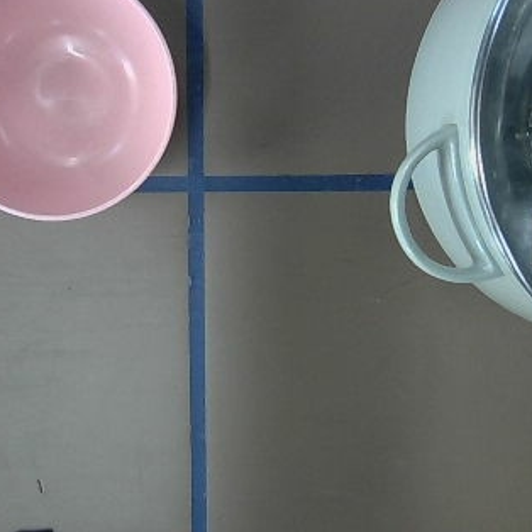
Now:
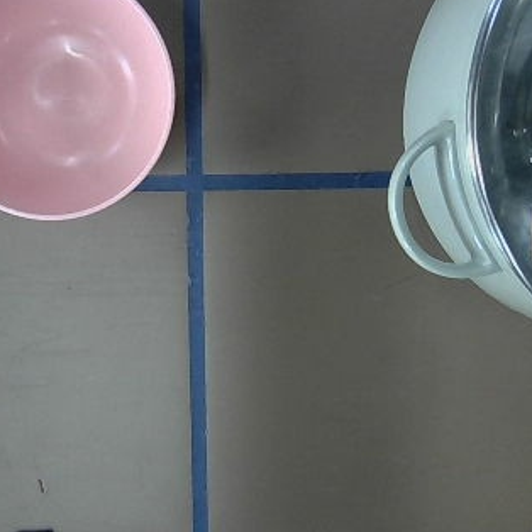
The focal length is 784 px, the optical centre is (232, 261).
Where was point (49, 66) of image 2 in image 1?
[51, 67]
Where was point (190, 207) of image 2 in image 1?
[191, 208]
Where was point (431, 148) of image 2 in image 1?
[433, 151]
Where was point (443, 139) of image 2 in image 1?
[445, 143]
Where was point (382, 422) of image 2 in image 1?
[381, 425]
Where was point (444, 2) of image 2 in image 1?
[448, 5]
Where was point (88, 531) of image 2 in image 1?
[88, 531]
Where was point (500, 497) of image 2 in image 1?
[499, 501]
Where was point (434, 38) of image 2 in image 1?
[437, 41]
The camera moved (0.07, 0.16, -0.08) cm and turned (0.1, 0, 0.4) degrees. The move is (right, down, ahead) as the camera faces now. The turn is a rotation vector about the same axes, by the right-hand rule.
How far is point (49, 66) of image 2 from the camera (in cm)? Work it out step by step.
In image 1: (51, 67)
Lens distortion: small
Corrected for the turn = (51, 67) rotated by (-0.1, 0, -0.4) degrees = (50, 70)
Shift in y = 70 − 66 = 4 px, too small to triangulate
Estimated depth ≈ 45.7 cm
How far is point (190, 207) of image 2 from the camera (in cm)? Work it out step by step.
In image 1: (191, 208)
Lens distortion: small
Corrected for the turn = (191, 208) rotated by (-0.1, 0, -0.4) degrees = (191, 210)
Shift in y = 210 − 207 = 3 px, too small to triangulate
Estimated depth ≈ 48.0 cm
